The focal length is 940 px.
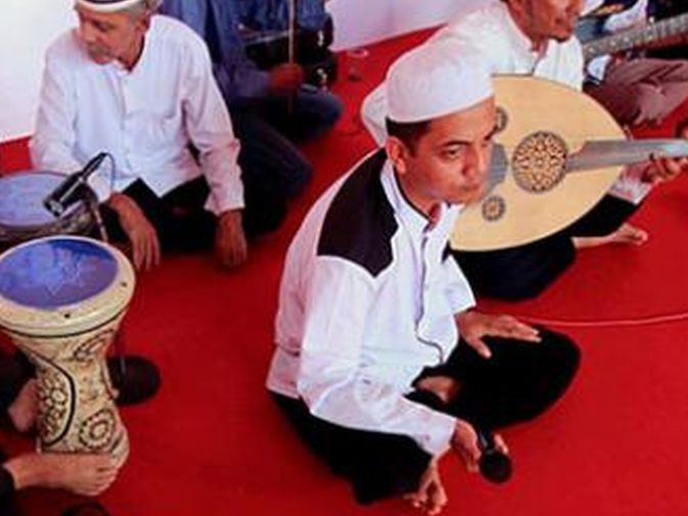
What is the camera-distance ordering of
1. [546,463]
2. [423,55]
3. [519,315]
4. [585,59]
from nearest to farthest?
[423,55] < [546,463] < [519,315] < [585,59]

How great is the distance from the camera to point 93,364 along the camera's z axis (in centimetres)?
214

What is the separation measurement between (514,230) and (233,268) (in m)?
0.91

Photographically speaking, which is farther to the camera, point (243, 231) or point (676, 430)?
point (243, 231)

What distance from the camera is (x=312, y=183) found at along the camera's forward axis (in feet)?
11.7

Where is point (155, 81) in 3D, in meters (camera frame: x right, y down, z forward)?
(-0.58, -0.54, 2.88)

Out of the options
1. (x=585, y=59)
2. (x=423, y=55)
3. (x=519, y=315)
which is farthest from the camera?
(x=585, y=59)

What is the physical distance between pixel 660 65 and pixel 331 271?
8.15 ft

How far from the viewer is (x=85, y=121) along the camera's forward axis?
9.38ft

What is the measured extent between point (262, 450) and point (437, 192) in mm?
874

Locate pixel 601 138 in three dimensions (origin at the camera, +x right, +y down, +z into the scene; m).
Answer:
(0.76, -0.35, 2.80)

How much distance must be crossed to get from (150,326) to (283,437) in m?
0.61

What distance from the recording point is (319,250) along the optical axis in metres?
2.01

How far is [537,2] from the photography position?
2.77m

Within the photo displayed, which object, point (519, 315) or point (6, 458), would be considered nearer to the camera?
point (6, 458)

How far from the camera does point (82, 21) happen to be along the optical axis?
2.59m

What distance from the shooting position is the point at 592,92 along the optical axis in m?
3.81

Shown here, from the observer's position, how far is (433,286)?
88.4 inches

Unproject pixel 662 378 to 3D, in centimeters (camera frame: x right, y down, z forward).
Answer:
(91, 34, 274)

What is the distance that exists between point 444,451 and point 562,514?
430 millimetres

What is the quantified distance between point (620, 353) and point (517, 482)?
643 mm

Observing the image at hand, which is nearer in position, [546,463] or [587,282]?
[546,463]

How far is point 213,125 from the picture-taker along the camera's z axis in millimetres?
2976
